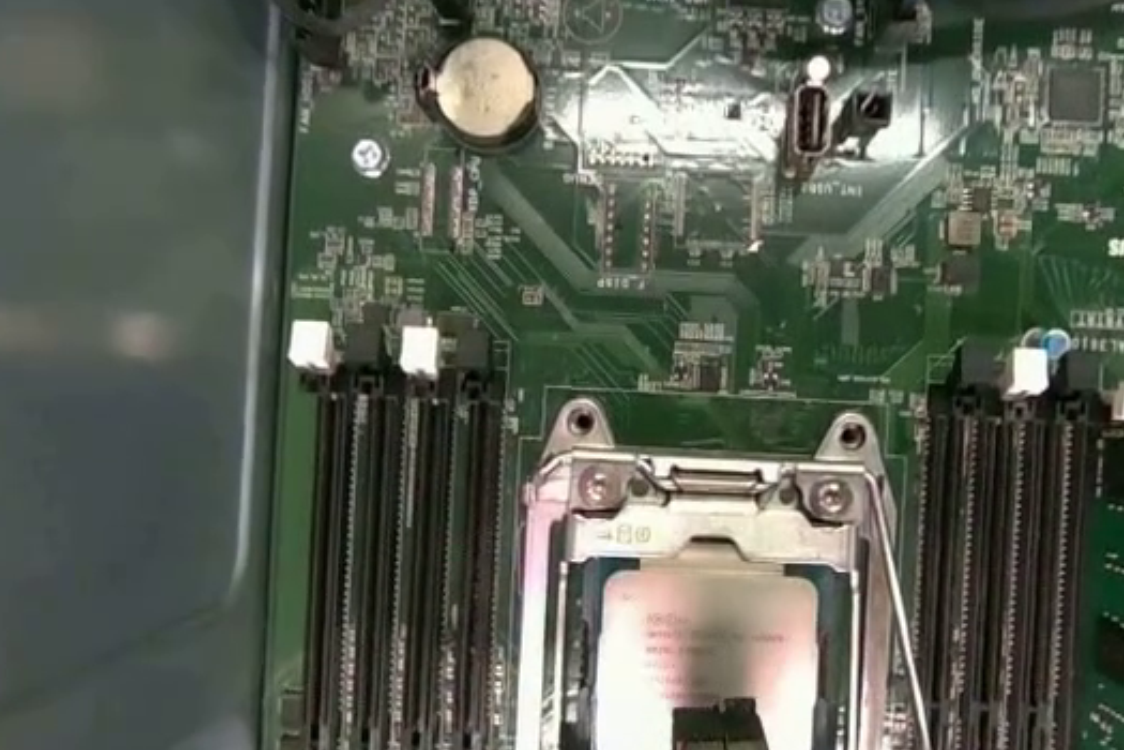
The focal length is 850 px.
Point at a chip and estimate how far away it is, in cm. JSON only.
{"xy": [1075, 95], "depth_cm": 17.8}
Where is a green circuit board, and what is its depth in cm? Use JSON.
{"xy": [639, 260], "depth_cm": 17.6}
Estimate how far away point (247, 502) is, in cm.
16.7
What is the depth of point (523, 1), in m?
0.18
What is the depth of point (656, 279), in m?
0.18
